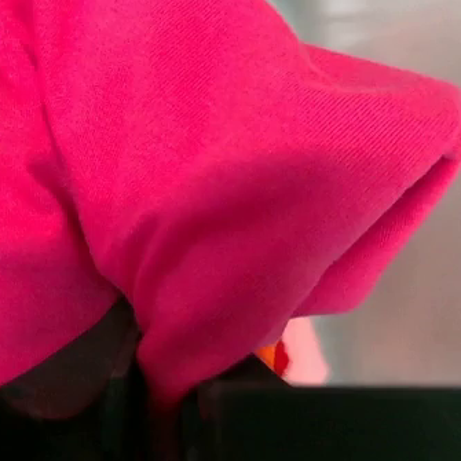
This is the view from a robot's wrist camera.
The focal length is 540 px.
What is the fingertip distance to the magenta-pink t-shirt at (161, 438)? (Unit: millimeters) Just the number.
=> 58
